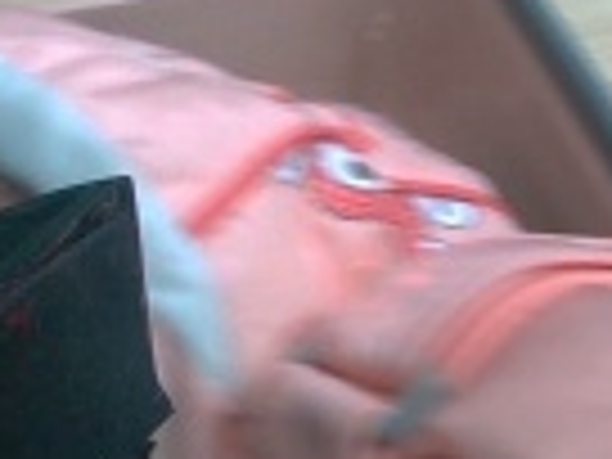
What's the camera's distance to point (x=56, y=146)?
17 cm.

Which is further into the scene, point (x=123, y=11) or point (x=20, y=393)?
Point (x=123, y=11).

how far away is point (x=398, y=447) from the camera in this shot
13 cm.

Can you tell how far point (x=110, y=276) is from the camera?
9 cm.

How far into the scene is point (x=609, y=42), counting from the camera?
34 cm.

